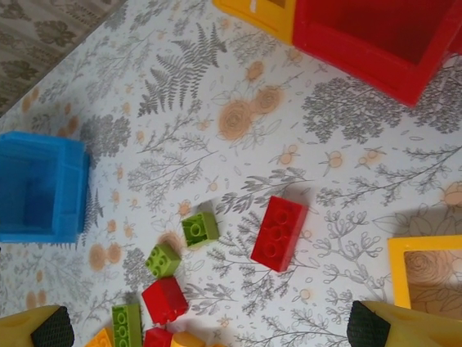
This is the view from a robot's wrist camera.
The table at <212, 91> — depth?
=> roughly 379 millimeters
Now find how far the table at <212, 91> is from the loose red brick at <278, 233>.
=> roughly 190 millimeters
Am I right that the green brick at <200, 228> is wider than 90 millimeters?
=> no
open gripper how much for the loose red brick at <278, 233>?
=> roughly 35 millimeters
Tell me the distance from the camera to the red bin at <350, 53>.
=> roughly 251 millimeters
